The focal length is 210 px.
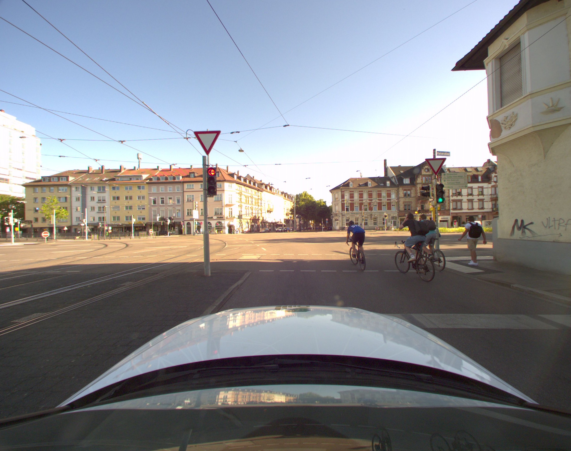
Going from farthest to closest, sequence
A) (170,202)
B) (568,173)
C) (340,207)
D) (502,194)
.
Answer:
(170,202) > (340,207) > (502,194) > (568,173)

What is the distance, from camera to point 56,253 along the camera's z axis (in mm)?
14272

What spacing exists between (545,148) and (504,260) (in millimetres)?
3568

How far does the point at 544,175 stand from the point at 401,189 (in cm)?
5642

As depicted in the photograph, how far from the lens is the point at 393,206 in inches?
2264

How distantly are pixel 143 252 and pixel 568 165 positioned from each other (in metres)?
18.1

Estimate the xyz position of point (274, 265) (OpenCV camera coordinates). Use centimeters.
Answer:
(-57, 150, 799)

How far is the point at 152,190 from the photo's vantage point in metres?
58.7

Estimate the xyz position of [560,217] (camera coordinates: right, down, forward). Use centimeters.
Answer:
(736, -17, 579)

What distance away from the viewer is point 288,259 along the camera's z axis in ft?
29.9

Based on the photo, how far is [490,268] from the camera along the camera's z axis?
666cm

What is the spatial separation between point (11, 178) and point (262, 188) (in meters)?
87.9

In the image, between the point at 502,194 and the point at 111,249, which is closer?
the point at 502,194

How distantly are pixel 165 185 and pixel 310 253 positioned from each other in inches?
2365

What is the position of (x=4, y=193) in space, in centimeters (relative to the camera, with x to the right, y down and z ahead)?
(-9732, -1026, 7285)

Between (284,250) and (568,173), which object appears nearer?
(568,173)

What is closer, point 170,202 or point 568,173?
point 568,173

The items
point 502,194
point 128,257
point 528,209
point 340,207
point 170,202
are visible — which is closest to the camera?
point 528,209

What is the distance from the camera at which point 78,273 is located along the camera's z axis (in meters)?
7.00

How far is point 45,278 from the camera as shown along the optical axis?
632 cm

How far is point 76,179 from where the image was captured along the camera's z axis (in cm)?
6054

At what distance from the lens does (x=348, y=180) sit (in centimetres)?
6194

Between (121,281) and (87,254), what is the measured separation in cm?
995
